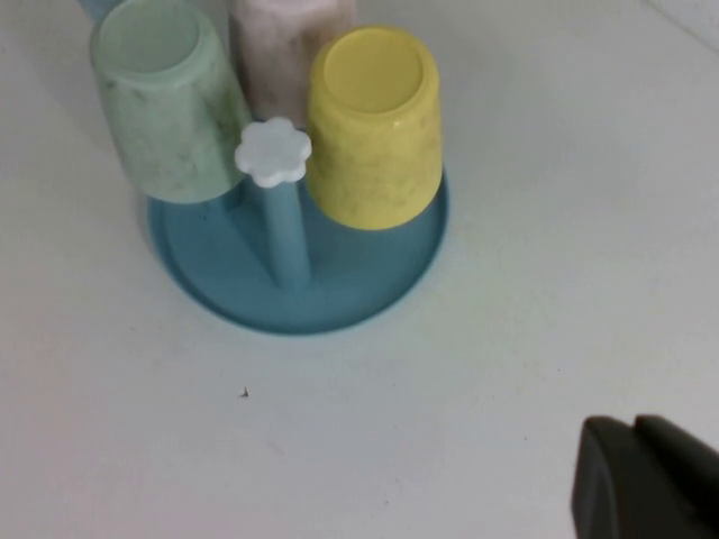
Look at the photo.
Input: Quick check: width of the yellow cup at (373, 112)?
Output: Approximately 6.2 cm.
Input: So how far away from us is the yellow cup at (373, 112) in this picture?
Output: 29.1 cm.
